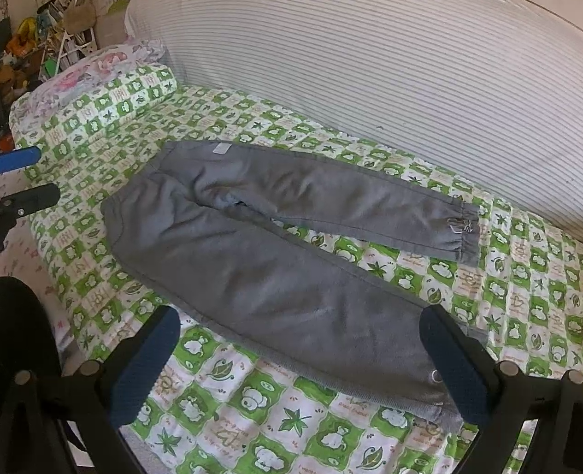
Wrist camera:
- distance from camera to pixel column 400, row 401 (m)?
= 0.209
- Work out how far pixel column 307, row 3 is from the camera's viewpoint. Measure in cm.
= 40.7
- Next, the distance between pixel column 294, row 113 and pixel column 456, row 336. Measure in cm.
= 58.9
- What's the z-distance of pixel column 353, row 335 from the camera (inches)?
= 10.5
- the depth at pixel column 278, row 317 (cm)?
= 28.6
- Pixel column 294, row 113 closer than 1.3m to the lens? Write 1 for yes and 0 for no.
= 1
